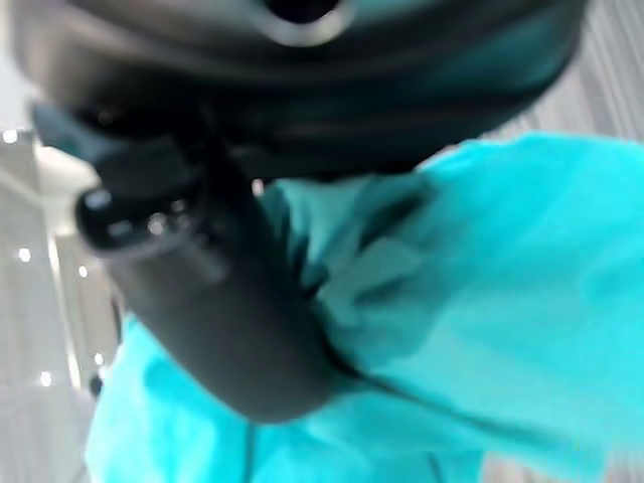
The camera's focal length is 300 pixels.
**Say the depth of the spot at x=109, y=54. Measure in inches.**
Approximately 1.8 in

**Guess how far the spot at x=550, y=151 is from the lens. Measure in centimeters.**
Approximately 8.8 cm

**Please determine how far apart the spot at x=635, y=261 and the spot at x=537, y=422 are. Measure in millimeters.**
Approximately 50 mm

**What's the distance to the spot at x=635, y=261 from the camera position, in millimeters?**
Approximately 77 mm

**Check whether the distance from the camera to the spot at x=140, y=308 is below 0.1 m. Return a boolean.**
True

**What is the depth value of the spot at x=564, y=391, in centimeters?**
Approximately 7.9 cm

